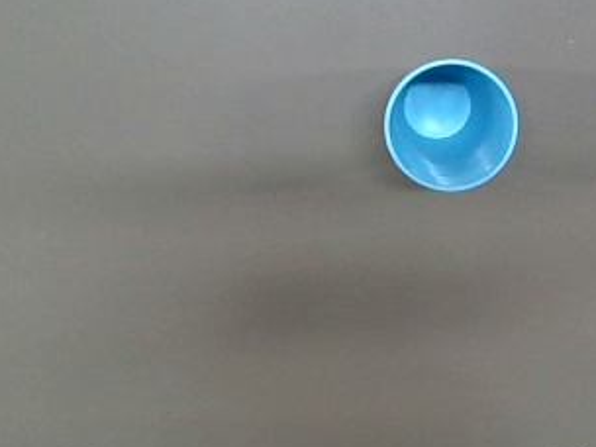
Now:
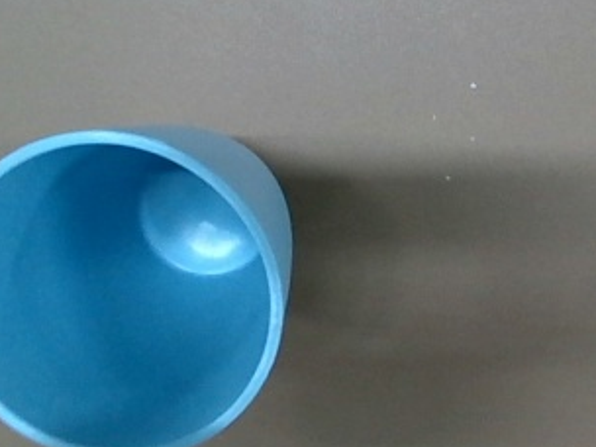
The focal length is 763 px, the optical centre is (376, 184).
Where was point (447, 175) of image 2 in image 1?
[560, 67]
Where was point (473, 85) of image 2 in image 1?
[574, 22]
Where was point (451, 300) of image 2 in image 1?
[561, 131]
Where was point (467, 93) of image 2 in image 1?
[571, 26]
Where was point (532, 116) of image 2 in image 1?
out of view
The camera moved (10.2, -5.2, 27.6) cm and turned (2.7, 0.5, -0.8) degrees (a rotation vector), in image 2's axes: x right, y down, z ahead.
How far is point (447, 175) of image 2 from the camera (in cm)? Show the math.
In image 1: (560, 67)
Lens distortion: small
With the camera's turn undone = (560, 67) rotated by (-2.7, -0.5, 0.8) degrees = (553, 106)
Disparity in x = 553 − 447 = 106 px
Pixels from centre = 553 − 376 = 177 px
Depth = (focal length × move right − pixels from centre × move ahead) / disparity = (763 × 10.2 − 177 × 27.6) / 106 = (7782.6 − 4885.2) / 106 = 2897.4 / 106 = 27.3 cm
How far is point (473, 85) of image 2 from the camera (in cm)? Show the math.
In image 1: (574, 22)
Lens distortion: small
With the camera's turn undone = (574, 22) rotated by (-2.7, -0.5, 0.8) degrees = (567, 62)
Disparity in x = 567 − 473 = 94 px
Pixels from centre = 567 − 376 = 191 px
Depth = (focal length × move right − pixels from centre × move ahead) / disparity = (763 × 10.2 − 191 × 27.6) / 94 = (7782.6 − 5271.6) / 94 = 2511 / 94 = 26.7 cm
